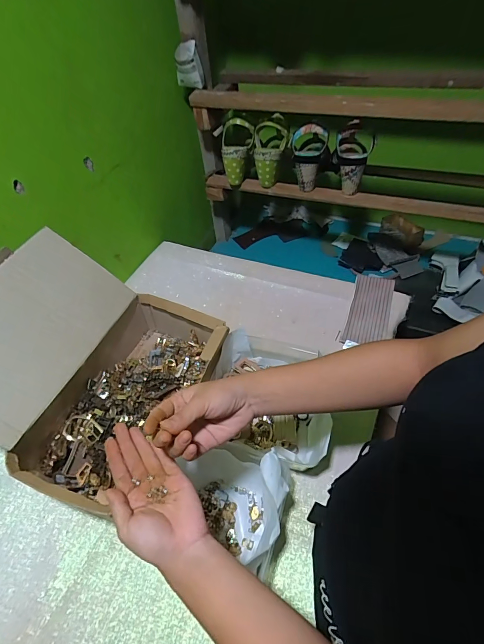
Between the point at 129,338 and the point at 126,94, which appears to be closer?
the point at 129,338

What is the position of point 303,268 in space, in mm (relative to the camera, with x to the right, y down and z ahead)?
(190, -166, 1068)

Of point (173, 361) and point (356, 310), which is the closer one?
point (173, 361)

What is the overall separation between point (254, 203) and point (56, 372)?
1041 mm

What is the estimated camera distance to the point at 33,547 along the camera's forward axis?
1.602ft

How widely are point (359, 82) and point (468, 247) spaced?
23.21 inches

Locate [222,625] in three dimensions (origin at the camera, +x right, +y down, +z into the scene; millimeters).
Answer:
(-16, 248, 280)

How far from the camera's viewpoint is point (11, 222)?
1.789 feet

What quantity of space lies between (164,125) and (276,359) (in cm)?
71.8

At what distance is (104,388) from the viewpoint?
59.4 cm

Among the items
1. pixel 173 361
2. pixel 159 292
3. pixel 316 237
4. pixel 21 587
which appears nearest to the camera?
pixel 21 587

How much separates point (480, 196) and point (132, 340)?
887mm

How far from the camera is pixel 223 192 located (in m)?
0.926

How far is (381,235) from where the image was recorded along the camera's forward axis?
1.027 meters

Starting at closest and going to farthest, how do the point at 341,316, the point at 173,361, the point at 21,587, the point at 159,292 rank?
1. the point at 21,587
2. the point at 173,361
3. the point at 341,316
4. the point at 159,292

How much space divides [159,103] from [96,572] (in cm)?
97.9

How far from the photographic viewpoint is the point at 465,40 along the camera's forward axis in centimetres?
77.9

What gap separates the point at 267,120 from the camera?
784 millimetres

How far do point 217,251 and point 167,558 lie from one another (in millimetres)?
918

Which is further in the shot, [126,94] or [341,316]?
[126,94]

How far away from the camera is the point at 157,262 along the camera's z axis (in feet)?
2.734

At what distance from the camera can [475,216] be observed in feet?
2.412

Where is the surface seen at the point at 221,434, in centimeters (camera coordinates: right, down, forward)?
(-2.2, 12.0, 36.7)
